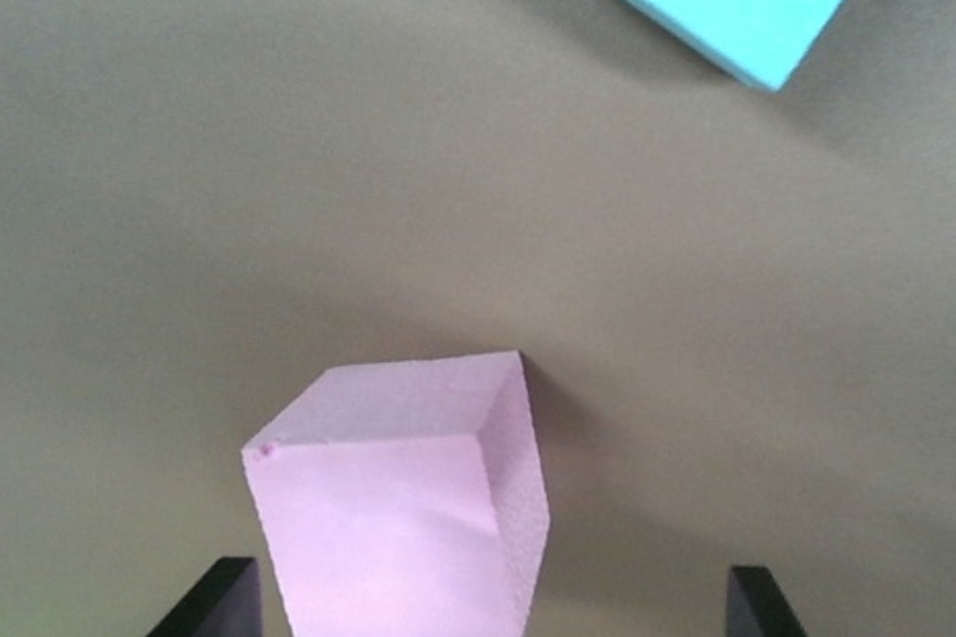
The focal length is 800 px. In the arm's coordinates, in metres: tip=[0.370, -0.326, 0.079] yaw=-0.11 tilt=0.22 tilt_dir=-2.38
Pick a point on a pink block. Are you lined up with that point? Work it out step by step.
Pink block: pixel (408, 502)
Where the gripper would land: (551, 433)
Error right in the image ≈ -0.028 m
Error up in the image ≈ 0.005 m (measured in the arm's xy plane; from this camera angle, the point appears below the landing spot)
Image right, in the arm's axes = (cos(yaw), sin(yaw)) = (cos(-0.11), sin(-0.11)) = (0.994, -0.110)
Image up, in the arm's axes = (-sin(yaw), cos(yaw)) = (0.110, 0.994)
Move = error right × image right + error up × image up = -0.028 × (0.994, -0.110) + 0.005 × (0.110, 0.994) = (-0.027, 0.008) m
Target = tip + move = (0.370, -0.326) + (-0.027, 0.008) = (0.343, -0.318) m
Distance to move = √((-0.027)² + 0.008²) = 0.028 m
Lined up (within 0.02 m)? 0.028 ≥ 0.02, so no
